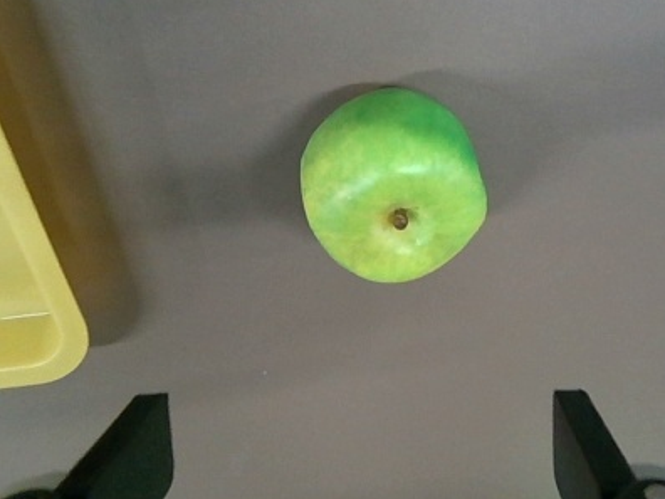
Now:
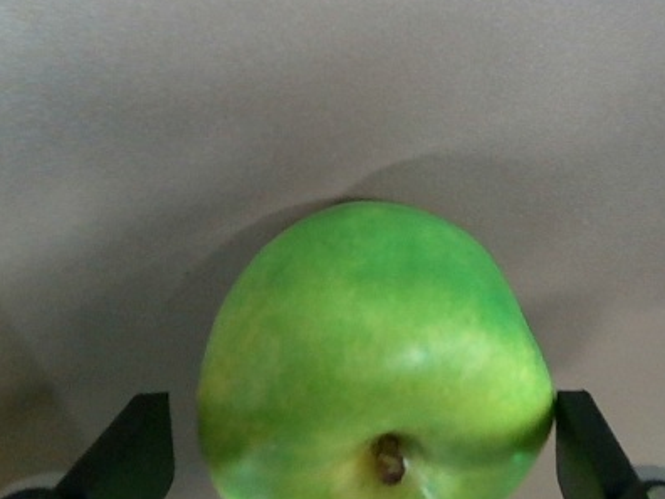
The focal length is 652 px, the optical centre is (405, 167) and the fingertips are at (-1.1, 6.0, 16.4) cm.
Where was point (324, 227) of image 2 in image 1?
[386, 98]
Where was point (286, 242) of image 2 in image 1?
[363, 101]
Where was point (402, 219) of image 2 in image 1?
[426, 101]
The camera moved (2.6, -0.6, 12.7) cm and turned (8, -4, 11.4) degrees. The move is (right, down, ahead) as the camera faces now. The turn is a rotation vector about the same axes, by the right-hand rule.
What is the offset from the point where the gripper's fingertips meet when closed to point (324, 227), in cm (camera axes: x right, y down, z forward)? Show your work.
Match in image 1: (386, 98)
Lens distortion: small
Without the rotation = (386, 98) rotated by (-8, 4, -11.4) degrees = (427, 189)
Shift in x = 427 - 324 = 103 px
Pixels from centre = 427 - 405 = 22 px
Depth = (focal length * move right - pixels from centre * move ahead) / shift = (652 * 2.6 - 22 * 12.7) / 103 = (1695.2 - 279.4) / 103 = 1415.8 / 103 = 13.7 cm
Right of the camera = (x - centre x) * depth / focal length = (324 - 405) * 13.7 / 652 = -1.7 cm
Down from the camera = (y - centre y) * depth / focal length = (227 - 167) * 13.7 / 652 = 1.3 cm
Offset = (right, down, depth) - fingertips = (-1.7, 1.3, 13.7) - (-1.1, 6.0, 16.4) = (-0.6, -4.7, -2.7) cm
Between the fingers? no
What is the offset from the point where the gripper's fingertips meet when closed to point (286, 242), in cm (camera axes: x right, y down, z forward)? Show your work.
Match in image 1: (363, 101)
Lens distortion: small
Without the rotation = (363, 101) rotated by (-8, 4, -11.4) degrees = (405, 197)
Shift in x = 405 - 286 = 119 px
Pixels from centre = 405 - 405 = 0 px
Depth = (focal length * move right - pixels from centre * move ahead) / shift = (652 * 2.6 - 0 * 12.7) / 119 = (1695.2 - 0) / 119 = 1695.2 / 119 = 14.2 cm
Right of the camera = (x - centre x) * depth / focal length = (286 - 405) * 14.2 / 652 = -2.6 cm
Down from the camera = (y - centre y) * depth / focal length = (242 - 167) * 14.2 / 652 = 1.6 cm
Offset = (right, down, depth) - fingertips = (-2.6, 1.6, 14.2) - (-1.1, 6.0, 16.4) = (-1.5, -4.4, -2.2) cm
Between the fingers? no
